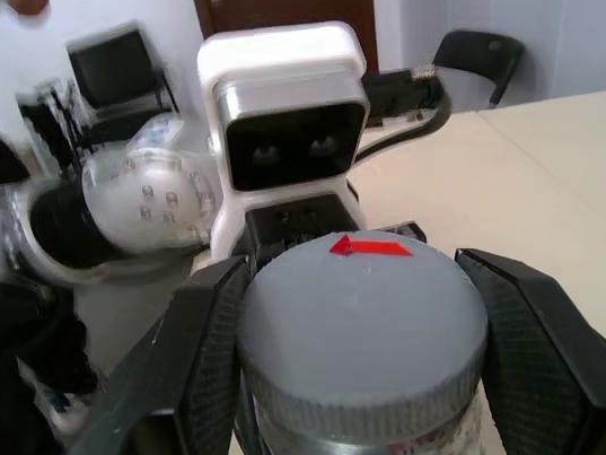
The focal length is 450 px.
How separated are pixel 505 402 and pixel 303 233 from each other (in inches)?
3.36

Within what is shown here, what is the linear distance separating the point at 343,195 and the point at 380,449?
105 mm

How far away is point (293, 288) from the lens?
0.089m

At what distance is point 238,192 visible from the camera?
6.15 inches

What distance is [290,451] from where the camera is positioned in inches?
3.20

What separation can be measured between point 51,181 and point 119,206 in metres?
0.056

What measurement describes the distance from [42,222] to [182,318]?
21.2 cm

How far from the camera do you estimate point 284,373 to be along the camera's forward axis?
0.075 m

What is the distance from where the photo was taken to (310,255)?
0.315 feet

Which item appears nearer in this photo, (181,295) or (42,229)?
(181,295)

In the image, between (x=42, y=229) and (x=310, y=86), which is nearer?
(x=310, y=86)

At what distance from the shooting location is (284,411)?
0.245 feet

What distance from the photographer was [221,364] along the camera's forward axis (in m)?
0.075

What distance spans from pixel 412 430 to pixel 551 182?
18.70 inches

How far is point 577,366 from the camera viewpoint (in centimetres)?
5.9

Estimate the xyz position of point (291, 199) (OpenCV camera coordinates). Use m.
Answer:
(-0.004, -0.011, 0.162)

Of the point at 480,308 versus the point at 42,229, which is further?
the point at 42,229

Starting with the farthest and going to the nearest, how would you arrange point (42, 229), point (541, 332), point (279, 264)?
point (42, 229) > point (279, 264) > point (541, 332)

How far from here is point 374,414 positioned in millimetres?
69

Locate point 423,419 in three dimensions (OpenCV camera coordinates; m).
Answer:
(0.019, 0.031, 0.071)

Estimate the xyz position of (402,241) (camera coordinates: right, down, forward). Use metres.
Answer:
(0.022, 0.003, 0.099)

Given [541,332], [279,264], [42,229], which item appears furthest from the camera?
[42,229]
